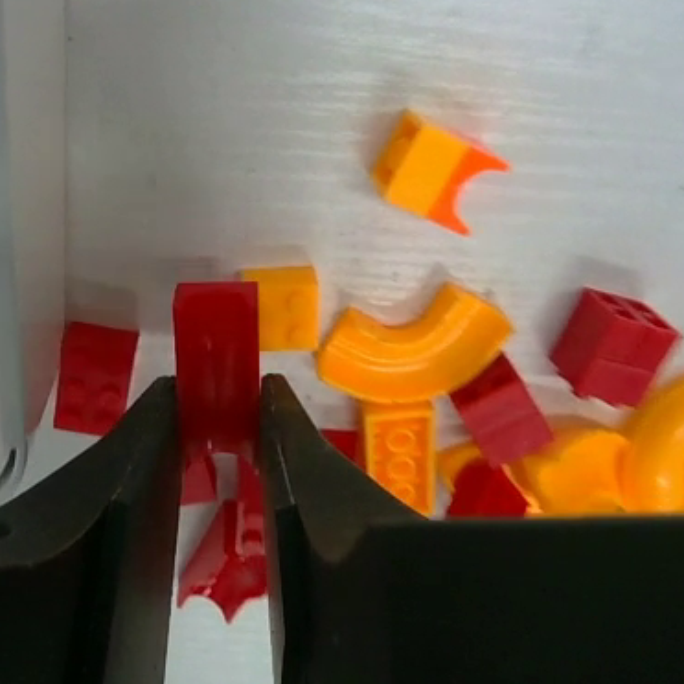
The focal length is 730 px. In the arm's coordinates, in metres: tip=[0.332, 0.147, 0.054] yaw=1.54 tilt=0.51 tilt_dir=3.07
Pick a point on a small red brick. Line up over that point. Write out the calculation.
Small red brick: pixel (216, 344)
Where the gripper would land: (223, 355)
Offset right in the image ~ 0.000 m
Offset up in the image ~ 0.016 m
Image right, in the arm's axes = (cos(yaw), sin(yaw)) = (cos(1.54), sin(1.54)) = (0.031, 1.000)
Image up, in the arm's axes = (-sin(yaw), cos(yaw)) = (-1.000, 0.031)
Move = offset right * image right + offset up * image up = 0.000 * (0.031, 1.000) + 0.016 * (-1.000, 0.031) = (-0.016, 0.000) m
New position = tip + move = (0.332, 0.147) + (-0.016, 0.000) = (0.316, 0.147) m
Distance to move = sqrt((-0.016)**2 + 0.000**2) = 0.016 m
Lined up before moving (within 0.02 m)? 0.016 < 0.02, so yes
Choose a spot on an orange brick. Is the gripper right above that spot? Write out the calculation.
Orange brick: pixel (280, 306)
Where the gripper would land: (223, 355)
Offset right in the image ~ 0.013 m
Offset up in the image ~ 0.014 m
Image right, in the arm's axes = (cos(yaw), sin(yaw)) = (cos(1.54), sin(1.54)) = (0.031, 1.000)
Image up, in the arm's axes = (-sin(yaw), cos(yaw)) = (-1.000, 0.031)
Move = offset right * image right + offset up * image up = 0.013 * (0.031, 1.000) + 0.014 * (-1.000, 0.031) = (-0.014, 0.013) m
New position = tip + move = (0.332, 0.147) + (-0.014, 0.013) = (0.318, 0.160) m
Distance to move = sqrt((-0.014)**2 + 0.013**2) = 0.019 m
Lined up (within 0.02 m)? 0.019 < 0.02, so yes
